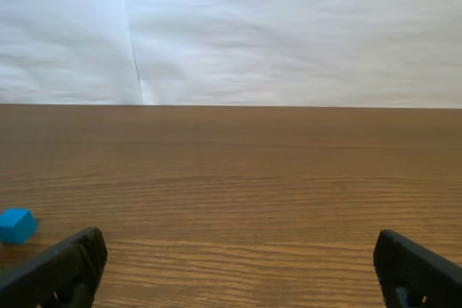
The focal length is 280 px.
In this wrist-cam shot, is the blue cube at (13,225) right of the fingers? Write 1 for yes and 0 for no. 0
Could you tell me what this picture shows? A small blue block sits at the left edge of a brown wood-grain surface, with a white sheet-like backdrop behind it and two dark gripper fingers in the lower corners.
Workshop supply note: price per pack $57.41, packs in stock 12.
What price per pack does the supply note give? $57.41
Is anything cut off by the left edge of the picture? Yes, something is cut off by the left edge.
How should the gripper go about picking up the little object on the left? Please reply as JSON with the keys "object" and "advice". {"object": "blue block", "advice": "Move left until the whole block is in view, then line up the fingers with two opposite sides and close gently."}
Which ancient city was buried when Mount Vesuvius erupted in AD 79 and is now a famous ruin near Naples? Pompeii
